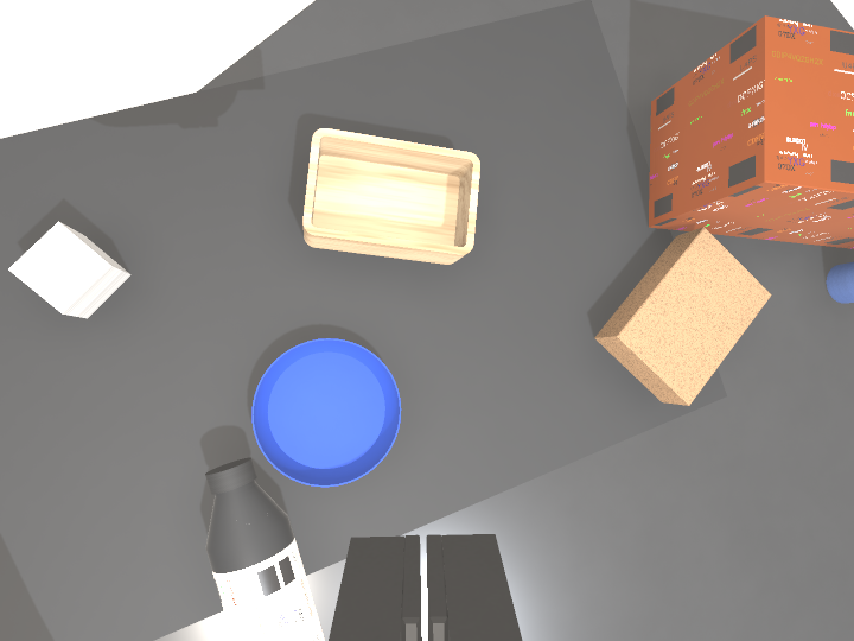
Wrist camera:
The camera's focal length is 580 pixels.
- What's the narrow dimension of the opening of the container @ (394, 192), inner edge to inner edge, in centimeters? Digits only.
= 6.3
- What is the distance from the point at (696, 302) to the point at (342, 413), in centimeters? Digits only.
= 28.2
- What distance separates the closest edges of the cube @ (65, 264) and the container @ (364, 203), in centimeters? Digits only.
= 12.0
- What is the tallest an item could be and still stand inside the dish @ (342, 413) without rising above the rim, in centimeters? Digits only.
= 1.7
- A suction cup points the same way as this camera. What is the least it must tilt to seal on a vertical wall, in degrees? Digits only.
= 78
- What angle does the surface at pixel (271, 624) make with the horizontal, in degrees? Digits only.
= 5
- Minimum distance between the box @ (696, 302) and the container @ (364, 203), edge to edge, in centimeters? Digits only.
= 12.8
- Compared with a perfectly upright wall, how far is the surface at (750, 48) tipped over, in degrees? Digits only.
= 0
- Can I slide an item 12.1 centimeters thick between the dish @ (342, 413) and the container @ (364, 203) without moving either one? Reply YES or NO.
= NO.
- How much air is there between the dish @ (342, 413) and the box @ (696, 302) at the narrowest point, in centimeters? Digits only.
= 16.6
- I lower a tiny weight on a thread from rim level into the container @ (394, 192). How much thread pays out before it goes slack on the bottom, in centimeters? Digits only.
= 3.8
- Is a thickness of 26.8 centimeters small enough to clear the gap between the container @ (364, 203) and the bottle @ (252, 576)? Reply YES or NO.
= NO.
